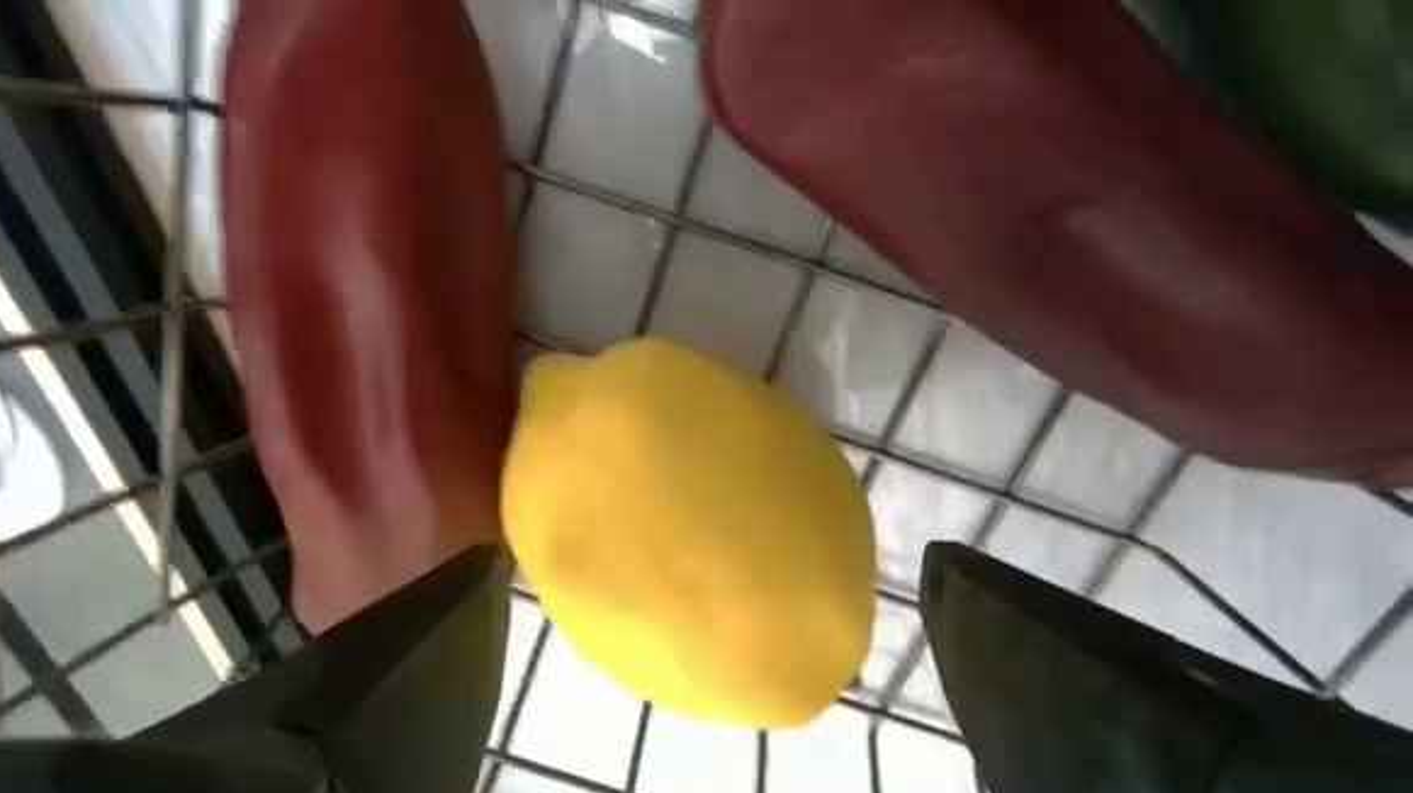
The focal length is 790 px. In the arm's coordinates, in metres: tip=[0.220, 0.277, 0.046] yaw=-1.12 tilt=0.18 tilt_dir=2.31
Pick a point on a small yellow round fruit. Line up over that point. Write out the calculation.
Small yellow round fruit: at (679, 502)
Spot straight below the gripper: (721, 546)
Error right in the picture ≈ -0.006 m
Error up in the picture ≈ 0.005 m
Picture right, in the arm's axes = (cos(yaw), sin(yaw)) = (cos(-1.12), sin(-1.12)) = (0.436, -0.900)
Picture up, in the arm's axes = (-sin(yaw), cos(yaw)) = (0.900, 0.436)
Move = error right × picture right + error up × picture up = -0.006 × (0.436, -0.900) + 0.005 × (0.900, 0.436) = (0.002, 0.008) m
New position = tip + move = (0.220, 0.277) + (0.002, 0.008) = (0.222, 0.285) m
Distance to move = √(0.002² + 0.008²) = 0.008 m
Lined up already (within 0.02 m)? 0.008 < 0.02, so yes
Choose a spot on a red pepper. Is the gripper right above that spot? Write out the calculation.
Red pepper: at (368, 229)
Spot straight below the gripper: (721, 546)
Error right in the picture ≈ -0.054 m
Error up in the picture ≈ 0.044 m
Picture right, in the arm's axes = (cos(yaw), sin(yaw)) = (cos(-1.12), sin(-1.12)) = (0.436, -0.900)
Picture up, in the arm's axes = (-sin(yaw), cos(yaw)) = (0.900, 0.436)
Move = error right × picture right + error up × picture up = -0.054 × (0.436, -0.900) + 0.044 × (0.900, 0.436) = (0.016, 0.068) m
New position = tip + move = (0.220, 0.277) + (0.016, 0.068) = (0.236, 0.345) m
Distance to move = √(0.016² + 0.068²) = 0.070 m
Lined up (within 0.02 m)? 0.070 ≥ 0.02, so no
